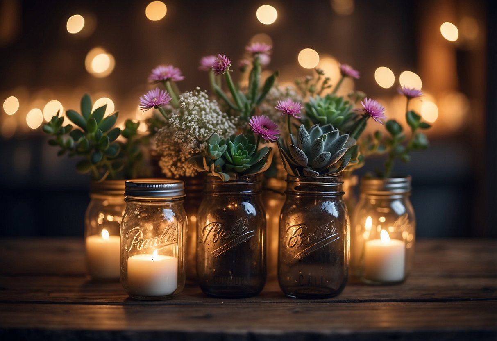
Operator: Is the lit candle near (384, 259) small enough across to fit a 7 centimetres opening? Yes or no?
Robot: yes
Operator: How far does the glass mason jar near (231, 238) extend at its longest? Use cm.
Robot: Estimated 13.9 centimetres.
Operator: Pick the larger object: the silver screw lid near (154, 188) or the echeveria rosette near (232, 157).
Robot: That's the echeveria rosette.
